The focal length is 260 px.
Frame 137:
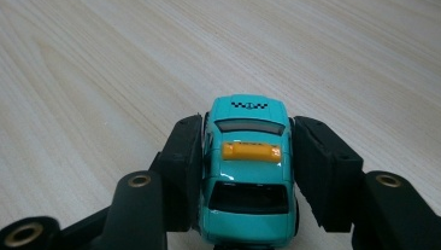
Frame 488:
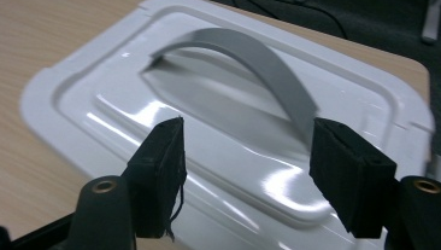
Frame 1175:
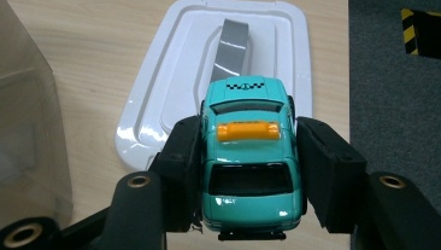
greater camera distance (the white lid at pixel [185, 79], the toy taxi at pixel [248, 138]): the white lid
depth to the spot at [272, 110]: 3.7 inches
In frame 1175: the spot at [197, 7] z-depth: 12.7 inches
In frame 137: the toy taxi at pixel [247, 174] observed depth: 3.2 inches
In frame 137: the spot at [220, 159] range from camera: 3.3 inches
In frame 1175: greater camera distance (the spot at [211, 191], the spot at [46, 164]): the spot at [46, 164]
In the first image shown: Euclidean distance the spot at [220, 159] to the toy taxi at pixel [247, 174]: 0.4 inches
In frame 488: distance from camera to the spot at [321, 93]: 13.1 inches
